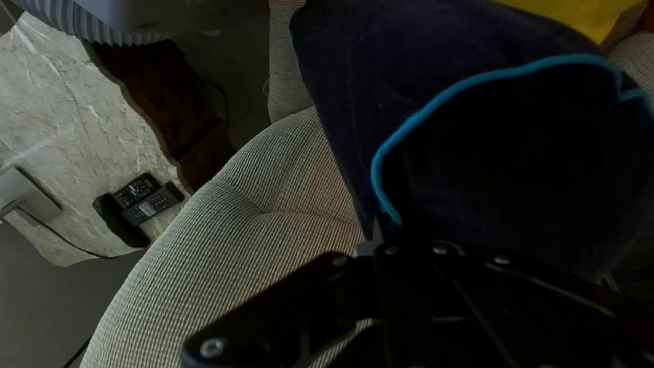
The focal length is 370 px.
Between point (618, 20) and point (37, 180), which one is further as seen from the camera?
point (37, 180)

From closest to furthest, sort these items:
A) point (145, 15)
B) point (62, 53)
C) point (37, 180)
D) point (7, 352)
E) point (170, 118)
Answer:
point (145, 15) → point (62, 53) → point (170, 118) → point (37, 180) → point (7, 352)

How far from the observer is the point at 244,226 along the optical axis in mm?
508

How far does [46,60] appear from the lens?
2.431ft

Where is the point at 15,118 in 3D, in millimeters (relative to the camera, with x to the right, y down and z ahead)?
(-712, -153, 850)

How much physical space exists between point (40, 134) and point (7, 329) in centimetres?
67.5

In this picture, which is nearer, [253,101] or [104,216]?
[104,216]

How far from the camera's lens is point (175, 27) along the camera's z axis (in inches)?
21.37

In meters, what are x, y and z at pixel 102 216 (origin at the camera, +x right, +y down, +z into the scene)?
(-0.567, 0.076, 0.936)

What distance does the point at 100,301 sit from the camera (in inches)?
51.58

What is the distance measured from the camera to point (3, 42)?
2.429 ft

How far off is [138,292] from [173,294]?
47mm

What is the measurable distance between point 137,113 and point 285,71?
14.03 inches

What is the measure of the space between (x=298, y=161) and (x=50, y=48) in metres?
0.56

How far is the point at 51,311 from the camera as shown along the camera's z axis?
1.21 metres

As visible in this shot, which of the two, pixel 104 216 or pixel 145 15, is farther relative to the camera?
pixel 104 216

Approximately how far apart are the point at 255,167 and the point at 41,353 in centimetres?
112.1

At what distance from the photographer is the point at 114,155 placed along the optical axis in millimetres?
845

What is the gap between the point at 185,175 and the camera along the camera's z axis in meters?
0.86

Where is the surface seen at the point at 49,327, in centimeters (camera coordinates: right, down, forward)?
(-88.9, 44.8, 119.2)

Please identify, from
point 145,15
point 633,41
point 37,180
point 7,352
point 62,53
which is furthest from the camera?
point 7,352

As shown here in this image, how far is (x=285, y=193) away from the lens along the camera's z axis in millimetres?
572

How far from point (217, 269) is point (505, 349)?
0.43 m
